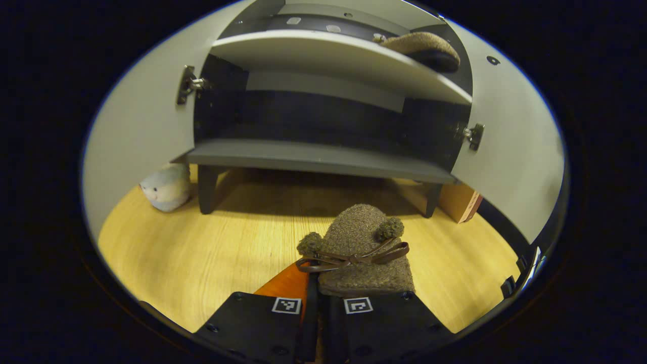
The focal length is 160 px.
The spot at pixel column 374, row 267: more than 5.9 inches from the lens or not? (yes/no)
No.

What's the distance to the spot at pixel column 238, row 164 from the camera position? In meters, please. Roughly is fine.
0.17 meters.

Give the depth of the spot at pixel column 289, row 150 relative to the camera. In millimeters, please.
210 millimeters.

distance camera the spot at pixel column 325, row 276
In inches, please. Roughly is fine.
4 inches.

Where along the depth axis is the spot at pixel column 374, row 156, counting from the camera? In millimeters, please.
245 millimeters.

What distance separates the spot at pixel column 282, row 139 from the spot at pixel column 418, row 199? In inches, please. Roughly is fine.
15 inches.

